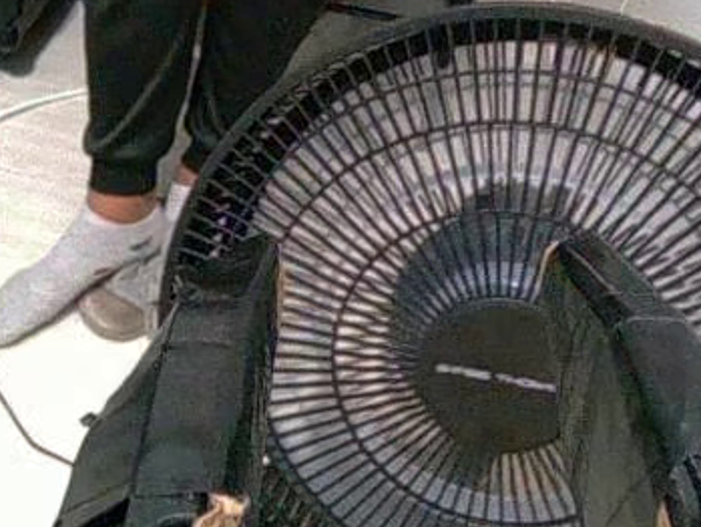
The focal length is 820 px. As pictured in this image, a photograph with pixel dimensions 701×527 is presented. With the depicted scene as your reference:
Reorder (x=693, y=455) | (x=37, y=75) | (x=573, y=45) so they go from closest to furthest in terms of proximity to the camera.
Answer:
1. (x=693, y=455)
2. (x=573, y=45)
3. (x=37, y=75)

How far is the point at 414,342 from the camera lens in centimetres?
38.6

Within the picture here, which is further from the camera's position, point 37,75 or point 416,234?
point 37,75

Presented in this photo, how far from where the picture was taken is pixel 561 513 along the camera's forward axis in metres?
0.407

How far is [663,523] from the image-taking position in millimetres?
72

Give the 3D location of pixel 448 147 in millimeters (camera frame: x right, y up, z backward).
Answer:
(42, 50, -348)

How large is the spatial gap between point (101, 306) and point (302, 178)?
61.6cm

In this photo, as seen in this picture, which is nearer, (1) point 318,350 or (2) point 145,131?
(1) point 318,350

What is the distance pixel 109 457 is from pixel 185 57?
2.580ft

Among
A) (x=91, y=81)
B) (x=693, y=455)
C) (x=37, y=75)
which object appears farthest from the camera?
(x=37, y=75)

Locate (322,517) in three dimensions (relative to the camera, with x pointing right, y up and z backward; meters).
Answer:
(-0.015, -0.129, -0.433)

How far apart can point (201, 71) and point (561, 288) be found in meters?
0.792

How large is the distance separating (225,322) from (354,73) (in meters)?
0.270

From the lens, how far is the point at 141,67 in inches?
31.32

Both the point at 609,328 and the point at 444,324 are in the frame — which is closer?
the point at 609,328

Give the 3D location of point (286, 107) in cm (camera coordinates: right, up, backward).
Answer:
(-2.8, 6.7, -34.3)

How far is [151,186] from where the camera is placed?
2.960 ft

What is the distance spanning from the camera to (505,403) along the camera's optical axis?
1.250 ft

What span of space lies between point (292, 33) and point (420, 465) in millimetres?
534

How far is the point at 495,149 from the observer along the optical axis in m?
0.345

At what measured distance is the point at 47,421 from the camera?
85.1 cm

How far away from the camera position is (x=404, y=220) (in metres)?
0.367

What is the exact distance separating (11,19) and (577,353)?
1138 mm
